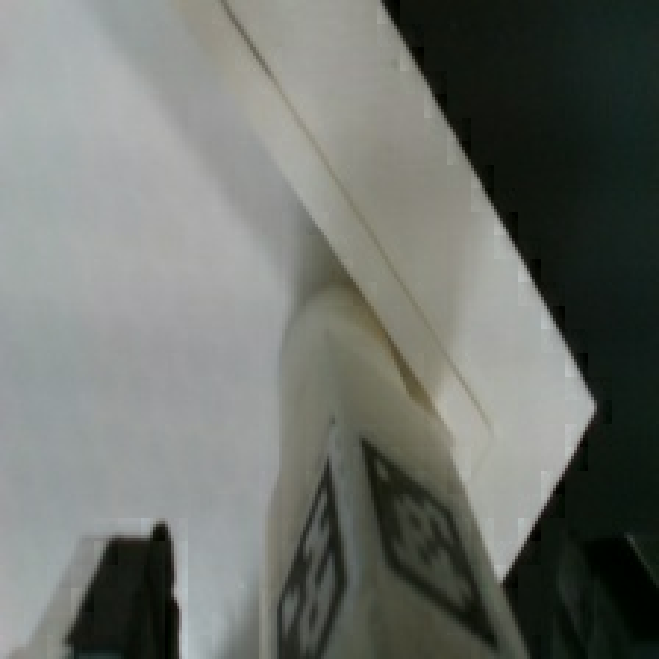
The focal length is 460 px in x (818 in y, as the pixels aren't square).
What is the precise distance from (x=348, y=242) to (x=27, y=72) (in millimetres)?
80

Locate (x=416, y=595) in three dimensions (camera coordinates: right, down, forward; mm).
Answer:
(11, 21, 63)

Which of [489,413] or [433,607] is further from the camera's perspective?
[489,413]

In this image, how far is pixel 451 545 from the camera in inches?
3.06

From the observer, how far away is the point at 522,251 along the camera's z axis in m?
0.139

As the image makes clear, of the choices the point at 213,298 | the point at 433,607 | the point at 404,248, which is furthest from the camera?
the point at 213,298

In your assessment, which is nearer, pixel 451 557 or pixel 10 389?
pixel 451 557

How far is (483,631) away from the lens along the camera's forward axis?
69mm

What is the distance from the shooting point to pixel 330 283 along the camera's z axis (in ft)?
0.429

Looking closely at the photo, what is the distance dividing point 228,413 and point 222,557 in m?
0.028

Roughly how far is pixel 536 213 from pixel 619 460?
2.46 inches

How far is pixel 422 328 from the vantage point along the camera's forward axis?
0.109 metres

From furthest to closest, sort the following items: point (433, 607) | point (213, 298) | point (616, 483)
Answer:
point (616, 483)
point (213, 298)
point (433, 607)

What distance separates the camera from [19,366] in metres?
0.123

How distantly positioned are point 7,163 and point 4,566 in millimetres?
66

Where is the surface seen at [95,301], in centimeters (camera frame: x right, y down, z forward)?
(-6.3, -0.3, 12.2)

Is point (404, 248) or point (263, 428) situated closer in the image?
point (404, 248)

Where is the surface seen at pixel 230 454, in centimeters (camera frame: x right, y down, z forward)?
(-3.0, 2.2, 13.7)

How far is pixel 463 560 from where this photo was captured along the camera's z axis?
77mm

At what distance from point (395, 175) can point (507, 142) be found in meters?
0.049

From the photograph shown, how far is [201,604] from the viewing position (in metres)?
0.145

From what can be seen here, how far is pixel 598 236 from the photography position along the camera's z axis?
0.142m

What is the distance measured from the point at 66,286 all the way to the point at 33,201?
0.045 feet
